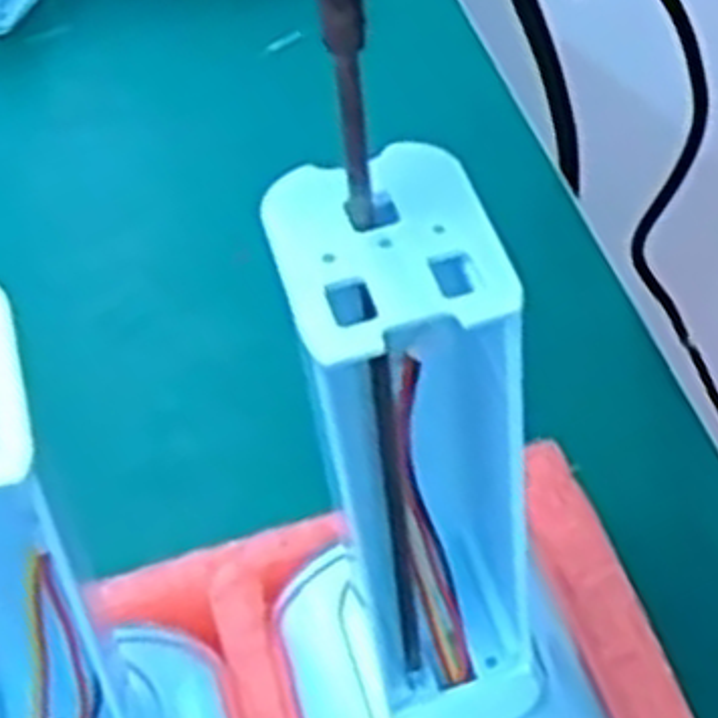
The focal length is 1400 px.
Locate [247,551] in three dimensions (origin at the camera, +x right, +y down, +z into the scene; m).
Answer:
(-0.022, 0.038, 0.282)

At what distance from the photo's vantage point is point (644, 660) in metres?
0.255

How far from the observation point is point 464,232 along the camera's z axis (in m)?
0.166

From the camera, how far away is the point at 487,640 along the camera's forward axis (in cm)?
23.3

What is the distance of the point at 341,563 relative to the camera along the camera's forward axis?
0.831ft

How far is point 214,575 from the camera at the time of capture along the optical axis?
280 mm

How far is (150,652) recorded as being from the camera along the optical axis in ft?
0.822

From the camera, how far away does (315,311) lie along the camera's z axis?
16.1 centimetres

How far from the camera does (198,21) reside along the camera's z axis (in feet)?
1.584

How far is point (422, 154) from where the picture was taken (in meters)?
0.177
